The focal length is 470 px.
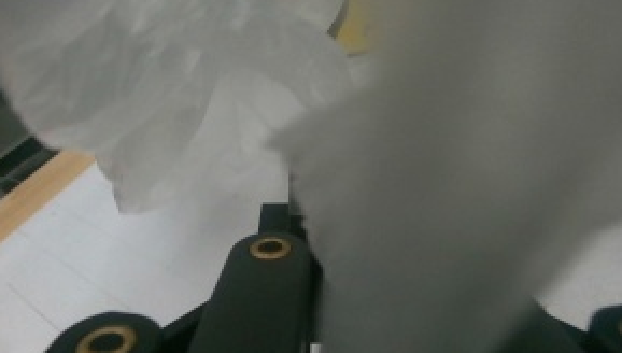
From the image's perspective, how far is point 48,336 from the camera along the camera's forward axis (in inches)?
9.87

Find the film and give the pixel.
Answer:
(500, 113)

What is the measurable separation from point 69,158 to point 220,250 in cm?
24.3

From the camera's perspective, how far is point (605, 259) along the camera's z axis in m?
0.192

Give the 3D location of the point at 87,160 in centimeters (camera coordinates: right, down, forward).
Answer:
(-19.4, -1.3, 40.5)

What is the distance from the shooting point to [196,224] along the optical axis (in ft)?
0.927

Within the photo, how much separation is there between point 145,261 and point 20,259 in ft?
0.343

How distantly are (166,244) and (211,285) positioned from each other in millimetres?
51

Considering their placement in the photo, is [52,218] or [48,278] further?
[52,218]

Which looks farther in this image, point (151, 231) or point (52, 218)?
point (52, 218)

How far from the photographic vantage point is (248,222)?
27.1 centimetres

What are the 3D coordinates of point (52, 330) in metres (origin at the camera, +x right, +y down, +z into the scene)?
(-0.144, 0.086, 0.253)

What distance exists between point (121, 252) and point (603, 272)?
255 millimetres

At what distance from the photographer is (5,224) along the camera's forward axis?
1.235ft

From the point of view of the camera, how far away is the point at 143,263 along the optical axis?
271 mm

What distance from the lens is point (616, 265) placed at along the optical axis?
7.42 inches

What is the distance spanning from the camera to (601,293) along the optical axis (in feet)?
0.597
